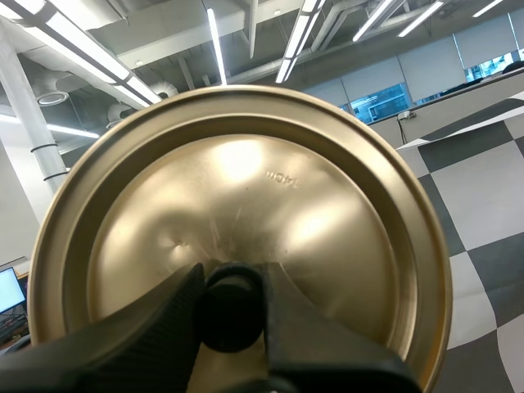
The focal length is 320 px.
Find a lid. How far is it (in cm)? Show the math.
Position in the image: (246, 173)
Edge pixels: (53, 203), (444, 249)
Size in the image = √((444 − 53)² + (249 − 203)²) = 394 px
Actual size ≈ 17.1 cm
Depth = focal length × actual size / size in the image = 320 × 17.1 / 394 = 13.9 cm
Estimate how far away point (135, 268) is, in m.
0.146
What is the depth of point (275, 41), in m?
4.811
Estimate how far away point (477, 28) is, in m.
5.352
